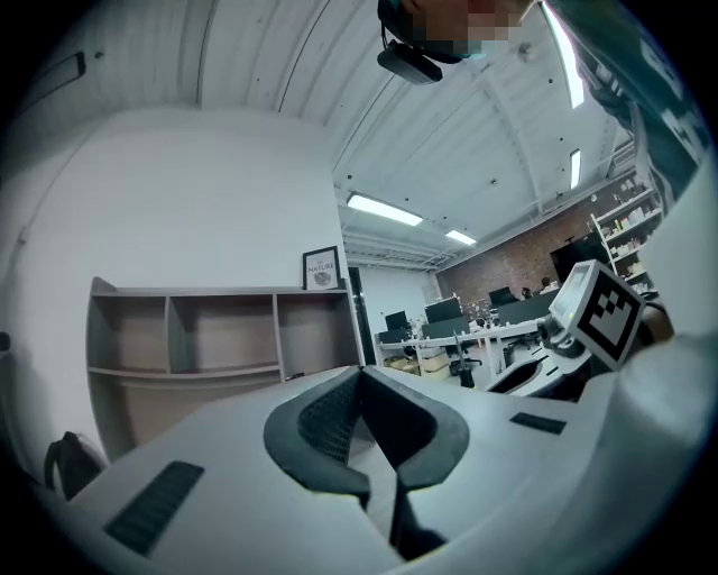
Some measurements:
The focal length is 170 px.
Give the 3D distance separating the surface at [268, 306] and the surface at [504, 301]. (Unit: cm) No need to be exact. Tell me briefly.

About 496 cm, straight-line.

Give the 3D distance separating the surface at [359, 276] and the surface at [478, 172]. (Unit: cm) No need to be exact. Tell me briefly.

About 336 cm, straight-line.

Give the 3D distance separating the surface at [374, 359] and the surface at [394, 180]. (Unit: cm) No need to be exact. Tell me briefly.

About 374 cm, straight-line.

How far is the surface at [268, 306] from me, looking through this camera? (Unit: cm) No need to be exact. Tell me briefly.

58 cm.

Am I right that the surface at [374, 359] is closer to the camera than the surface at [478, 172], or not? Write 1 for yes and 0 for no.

0

